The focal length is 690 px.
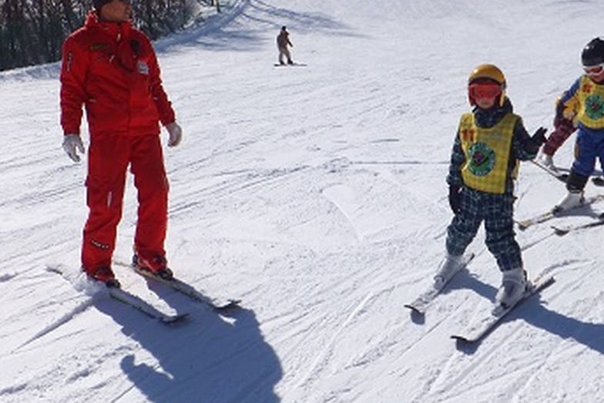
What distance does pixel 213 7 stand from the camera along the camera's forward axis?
27.8 meters

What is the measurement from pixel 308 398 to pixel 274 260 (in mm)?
1725

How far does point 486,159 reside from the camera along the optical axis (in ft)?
11.6

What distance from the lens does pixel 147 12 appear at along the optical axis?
82.7 ft

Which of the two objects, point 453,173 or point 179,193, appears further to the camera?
point 179,193

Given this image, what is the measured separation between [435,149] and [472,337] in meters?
4.59

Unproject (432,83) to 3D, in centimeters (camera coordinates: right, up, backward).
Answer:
(240, 216, -1240)

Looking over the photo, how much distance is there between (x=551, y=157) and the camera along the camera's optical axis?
6.53 m

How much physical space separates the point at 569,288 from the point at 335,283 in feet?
4.55

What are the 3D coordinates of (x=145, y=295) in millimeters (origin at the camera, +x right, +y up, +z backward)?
(-885, -536, -4118)

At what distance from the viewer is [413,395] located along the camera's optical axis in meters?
2.91

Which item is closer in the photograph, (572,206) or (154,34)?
(572,206)

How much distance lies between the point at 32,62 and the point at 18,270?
50.1 feet

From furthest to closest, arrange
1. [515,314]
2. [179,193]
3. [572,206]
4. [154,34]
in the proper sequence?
1. [154,34]
2. [179,193]
3. [572,206]
4. [515,314]

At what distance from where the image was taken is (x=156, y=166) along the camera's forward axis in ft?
13.5

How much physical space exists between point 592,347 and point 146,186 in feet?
8.51

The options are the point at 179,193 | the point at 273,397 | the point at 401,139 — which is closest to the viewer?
the point at 273,397

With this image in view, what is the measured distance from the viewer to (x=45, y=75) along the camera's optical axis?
14869mm

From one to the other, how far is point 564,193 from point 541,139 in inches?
112

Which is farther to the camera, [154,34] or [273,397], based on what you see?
[154,34]

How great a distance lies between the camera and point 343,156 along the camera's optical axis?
7528 millimetres

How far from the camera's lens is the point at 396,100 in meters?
10.9

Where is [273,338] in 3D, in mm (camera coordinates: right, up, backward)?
(-134, -688, -3535)
